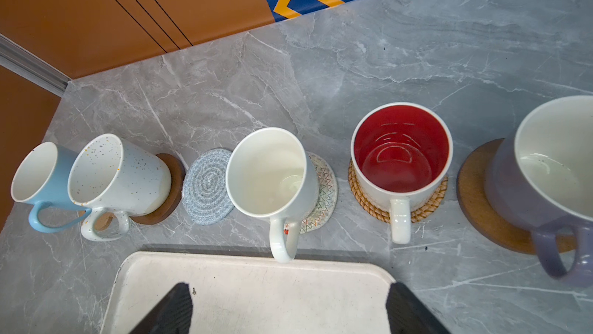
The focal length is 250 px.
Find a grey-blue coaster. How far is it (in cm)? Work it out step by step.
Position in the image: (209, 205)
Edges: (205, 152), (208, 224)
Size in pixels = √((208 − 205)² + (224 − 152)²) = 72 px
Physical size ≈ 10.6 cm
Distance from the camera = focal length × physical size / size in pixels = 250 × 10.6 / 72 = 36.8 cm
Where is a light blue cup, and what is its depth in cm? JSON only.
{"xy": [39, 168], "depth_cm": 37.7}
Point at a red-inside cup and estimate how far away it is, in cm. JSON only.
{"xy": [400, 144], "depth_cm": 28.7}
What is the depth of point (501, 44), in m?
0.316
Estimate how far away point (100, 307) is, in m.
0.362
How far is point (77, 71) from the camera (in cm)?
64.9
